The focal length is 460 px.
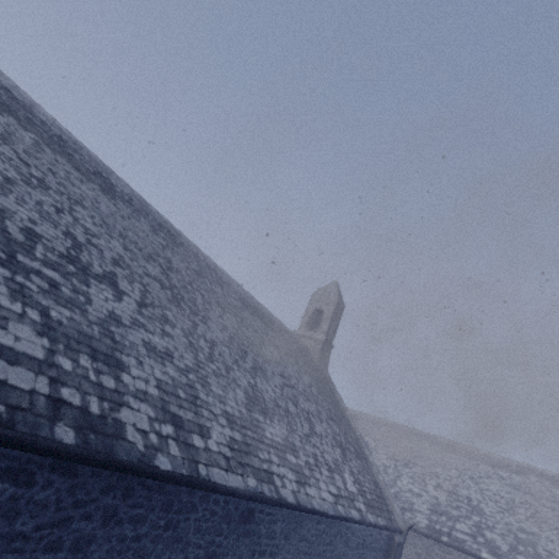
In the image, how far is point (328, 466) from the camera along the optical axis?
1602 cm

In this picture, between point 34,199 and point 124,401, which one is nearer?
point 124,401

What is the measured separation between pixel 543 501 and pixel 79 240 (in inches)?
1239

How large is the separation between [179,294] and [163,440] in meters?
5.30

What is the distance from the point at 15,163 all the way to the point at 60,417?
5.66 m

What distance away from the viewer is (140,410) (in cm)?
835

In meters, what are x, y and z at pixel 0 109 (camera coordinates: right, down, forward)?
(-6.12, -3.81, 10.55)

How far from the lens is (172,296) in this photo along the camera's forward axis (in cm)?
1252

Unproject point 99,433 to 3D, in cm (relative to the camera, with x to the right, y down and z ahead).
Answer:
(-255, 218, 714)

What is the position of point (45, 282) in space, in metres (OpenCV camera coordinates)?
(-3.83, 0.01, 8.07)

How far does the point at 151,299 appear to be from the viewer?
11304 mm

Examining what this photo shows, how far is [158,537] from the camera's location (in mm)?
8386

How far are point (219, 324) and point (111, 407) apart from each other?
22.6 ft

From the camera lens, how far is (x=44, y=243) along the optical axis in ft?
28.8

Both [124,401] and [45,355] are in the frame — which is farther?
[124,401]

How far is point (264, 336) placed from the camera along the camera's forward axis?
18.4m

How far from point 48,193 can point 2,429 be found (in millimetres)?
5830

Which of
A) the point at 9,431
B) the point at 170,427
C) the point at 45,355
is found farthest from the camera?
the point at 170,427

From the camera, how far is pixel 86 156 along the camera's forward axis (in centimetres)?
1295

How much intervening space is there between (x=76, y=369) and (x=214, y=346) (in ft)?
18.6

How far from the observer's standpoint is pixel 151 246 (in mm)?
13557

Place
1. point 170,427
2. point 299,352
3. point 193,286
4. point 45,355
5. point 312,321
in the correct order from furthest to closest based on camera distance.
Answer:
point 312,321
point 299,352
point 193,286
point 170,427
point 45,355
